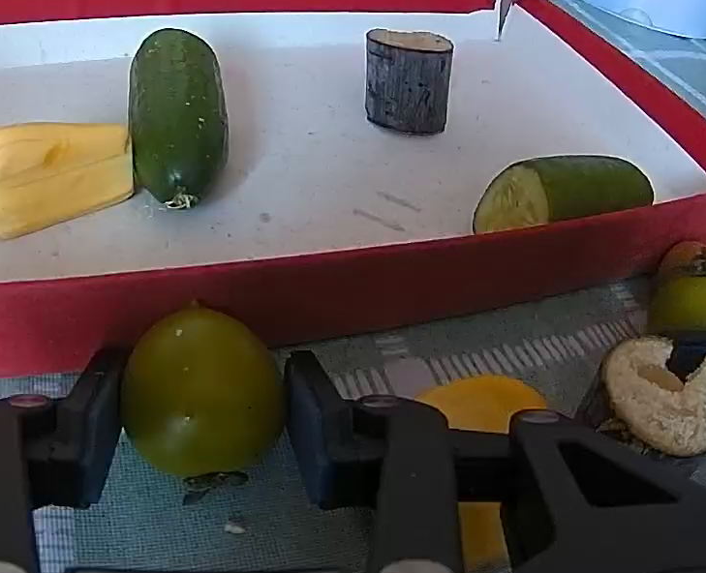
1. How far back from the lens is the spot at pixel (559, 190)?
(A) 10.0 centimetres
(B) 20.8 centimetres
B
2. What's the range from the camera to the spot at pixel (494, 459)?
(A) 9.9 centimetres
(B) 43.1 centimetres
(C) 20.7 centimetres
(D) 4.8 centimetres
A
3. Is the spot at pixel (116, 515) set back farther from the camera than the spot at pixel (662, 289)?
(A) No
(B) Yes
A
